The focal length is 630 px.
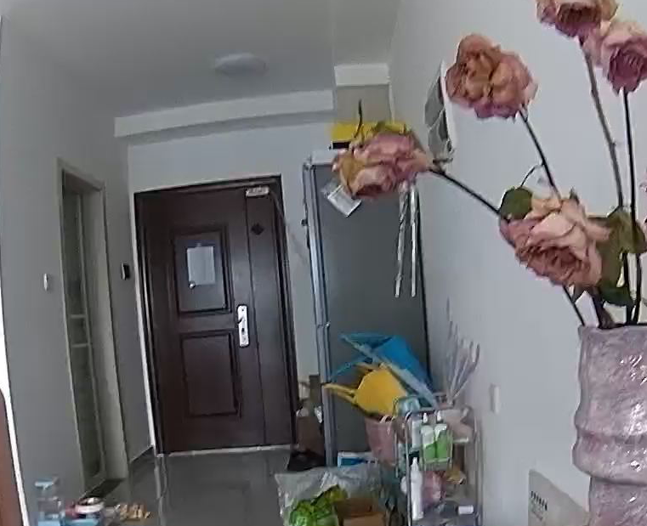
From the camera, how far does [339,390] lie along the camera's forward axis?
293.4 cm

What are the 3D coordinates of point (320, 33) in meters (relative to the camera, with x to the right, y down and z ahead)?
(-0.005, -1.405, 3.664)

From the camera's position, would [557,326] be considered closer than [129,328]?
Yes

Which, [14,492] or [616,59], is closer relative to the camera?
[616,59]

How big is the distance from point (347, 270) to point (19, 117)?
6.258ft

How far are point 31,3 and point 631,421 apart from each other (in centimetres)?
321.5

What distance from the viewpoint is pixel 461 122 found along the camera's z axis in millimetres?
2137

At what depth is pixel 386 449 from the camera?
2558 millimetres

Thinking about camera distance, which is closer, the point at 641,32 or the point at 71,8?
the point at 641,32

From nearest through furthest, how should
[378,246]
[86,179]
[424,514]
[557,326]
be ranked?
[557,326]
[424,514]
[378,246]
[86,179]

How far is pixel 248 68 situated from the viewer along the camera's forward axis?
411.7 centimetres

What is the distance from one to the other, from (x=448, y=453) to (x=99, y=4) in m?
2.72

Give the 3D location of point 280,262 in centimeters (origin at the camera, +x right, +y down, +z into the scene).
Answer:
(-32.8, -0.8, 493.7)

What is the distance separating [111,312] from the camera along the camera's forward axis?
4234mm

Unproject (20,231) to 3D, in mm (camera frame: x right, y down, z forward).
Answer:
(-1526, -224, 2989)

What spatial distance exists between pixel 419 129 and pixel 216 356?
270.0cm

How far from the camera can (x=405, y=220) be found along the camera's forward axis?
3190mm

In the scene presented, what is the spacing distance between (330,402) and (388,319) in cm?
51.3

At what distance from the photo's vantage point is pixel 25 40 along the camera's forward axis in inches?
122.41

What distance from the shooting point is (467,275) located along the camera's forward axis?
7.369ft

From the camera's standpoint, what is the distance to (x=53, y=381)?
3210mm

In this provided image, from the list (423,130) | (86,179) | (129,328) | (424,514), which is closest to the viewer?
(424,514)

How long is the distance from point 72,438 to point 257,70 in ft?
8.69
